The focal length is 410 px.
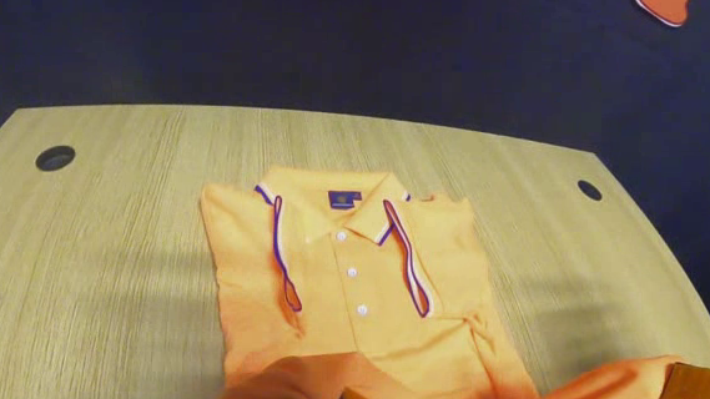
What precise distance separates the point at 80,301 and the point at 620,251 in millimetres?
710

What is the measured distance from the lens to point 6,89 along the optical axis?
0.438m

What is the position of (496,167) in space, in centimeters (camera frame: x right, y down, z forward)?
(23.2, -6.2, 62.6)

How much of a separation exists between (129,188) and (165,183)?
0.150 ft

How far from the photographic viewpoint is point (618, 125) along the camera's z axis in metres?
0.705

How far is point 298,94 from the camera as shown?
0.591 m

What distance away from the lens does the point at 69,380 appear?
0.737 ft

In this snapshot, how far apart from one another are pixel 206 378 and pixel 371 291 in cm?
17.8

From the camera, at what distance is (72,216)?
0.364 metres

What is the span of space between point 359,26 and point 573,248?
17.75 inches

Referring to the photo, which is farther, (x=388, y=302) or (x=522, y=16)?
(x=522, y=16)

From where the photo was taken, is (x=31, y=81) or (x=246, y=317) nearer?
(x=246, y=317)

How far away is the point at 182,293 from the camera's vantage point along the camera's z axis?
326mm

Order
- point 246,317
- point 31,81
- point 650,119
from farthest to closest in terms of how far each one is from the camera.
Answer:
point 650,119 → point 31,81 → point 246,317

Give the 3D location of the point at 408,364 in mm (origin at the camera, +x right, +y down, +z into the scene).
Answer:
(48, 159, 312)

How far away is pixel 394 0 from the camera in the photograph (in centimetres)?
46.4

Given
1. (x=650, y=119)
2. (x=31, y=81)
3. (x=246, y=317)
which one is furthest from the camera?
(x=650, y=119)

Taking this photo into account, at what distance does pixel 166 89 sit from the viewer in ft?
1.776

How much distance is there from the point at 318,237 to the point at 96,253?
0.765 ft

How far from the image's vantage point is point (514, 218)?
1.717 feet

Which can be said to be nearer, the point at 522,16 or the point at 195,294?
the point at 195,294

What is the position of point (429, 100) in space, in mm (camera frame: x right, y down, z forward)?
(124, -185, 629)

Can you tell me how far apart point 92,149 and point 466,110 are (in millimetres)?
590
